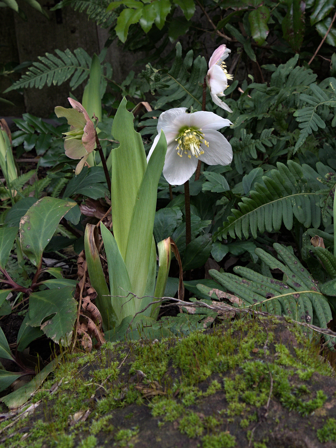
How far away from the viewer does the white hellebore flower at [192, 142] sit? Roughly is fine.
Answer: 42 centimetres
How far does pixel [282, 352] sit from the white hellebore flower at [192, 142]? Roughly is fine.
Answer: 21 centimetres
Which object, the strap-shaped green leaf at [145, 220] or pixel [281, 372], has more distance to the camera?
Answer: the strap-shaped green leaf at [145, 220]
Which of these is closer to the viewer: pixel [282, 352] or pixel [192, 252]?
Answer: pixel [282, 352]
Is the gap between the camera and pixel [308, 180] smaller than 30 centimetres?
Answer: no
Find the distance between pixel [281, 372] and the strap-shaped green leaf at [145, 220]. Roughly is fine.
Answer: 17 centimetres
